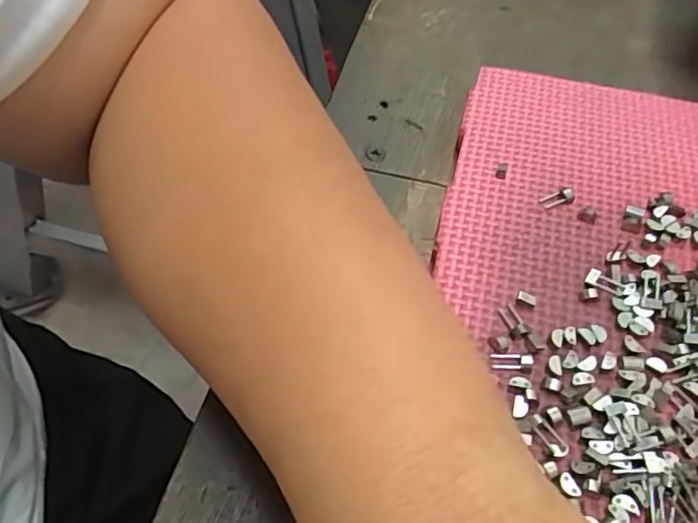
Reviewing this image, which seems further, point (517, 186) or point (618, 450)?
point (517, 186)

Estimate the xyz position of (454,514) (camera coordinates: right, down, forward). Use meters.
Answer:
(0.018, 0.044, 0.110)

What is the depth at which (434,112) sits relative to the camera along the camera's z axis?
285mm

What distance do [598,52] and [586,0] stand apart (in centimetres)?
3.8

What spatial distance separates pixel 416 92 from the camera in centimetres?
29.2

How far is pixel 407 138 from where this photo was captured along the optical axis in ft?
0.907

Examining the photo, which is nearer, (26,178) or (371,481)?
(371,481)

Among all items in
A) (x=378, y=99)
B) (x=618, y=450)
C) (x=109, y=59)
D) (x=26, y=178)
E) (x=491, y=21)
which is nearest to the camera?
(x=618, y=450)

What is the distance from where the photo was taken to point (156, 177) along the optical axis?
188mm

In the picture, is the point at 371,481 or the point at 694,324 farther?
the point at 694,324

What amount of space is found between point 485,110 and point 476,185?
0.043 meters

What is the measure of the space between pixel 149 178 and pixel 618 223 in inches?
6.35

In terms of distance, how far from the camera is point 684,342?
0.195 m

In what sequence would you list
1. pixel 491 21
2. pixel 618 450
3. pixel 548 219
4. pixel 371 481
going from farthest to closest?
1. pixel 491 21
2. pixel 548 219
3. pixel 618 450
4. pixel 371 481

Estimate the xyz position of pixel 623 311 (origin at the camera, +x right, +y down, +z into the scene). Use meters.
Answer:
(0.088, 0.016, 0.202)

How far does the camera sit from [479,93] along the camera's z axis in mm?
270

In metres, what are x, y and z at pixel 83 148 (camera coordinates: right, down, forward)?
(-0.092, -0.039, 0.218)

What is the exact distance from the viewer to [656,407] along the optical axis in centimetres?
18.4

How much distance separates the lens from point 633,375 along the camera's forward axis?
18.9 cm

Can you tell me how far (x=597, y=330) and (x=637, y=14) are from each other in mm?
218

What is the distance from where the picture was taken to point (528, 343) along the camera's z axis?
195mm

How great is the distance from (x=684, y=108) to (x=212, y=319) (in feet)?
0.750

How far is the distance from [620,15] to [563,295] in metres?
0.204
